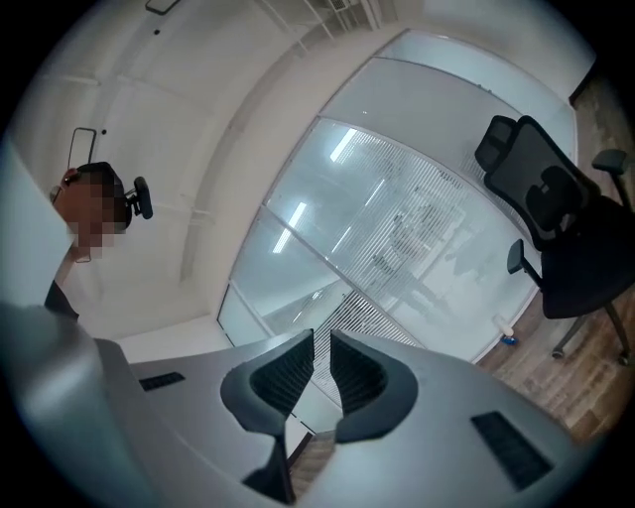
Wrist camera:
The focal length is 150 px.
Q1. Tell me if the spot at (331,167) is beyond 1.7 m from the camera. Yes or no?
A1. No.

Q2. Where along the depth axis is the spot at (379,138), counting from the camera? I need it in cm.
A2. ~79.8 cm.

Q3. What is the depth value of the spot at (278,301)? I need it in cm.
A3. ~120.4 cm.

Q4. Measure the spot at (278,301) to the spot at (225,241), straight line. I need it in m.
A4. ~0.916 m.

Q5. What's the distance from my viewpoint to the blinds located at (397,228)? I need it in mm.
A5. ~814 mm.

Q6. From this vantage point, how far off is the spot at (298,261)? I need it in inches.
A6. ~43.3 in.

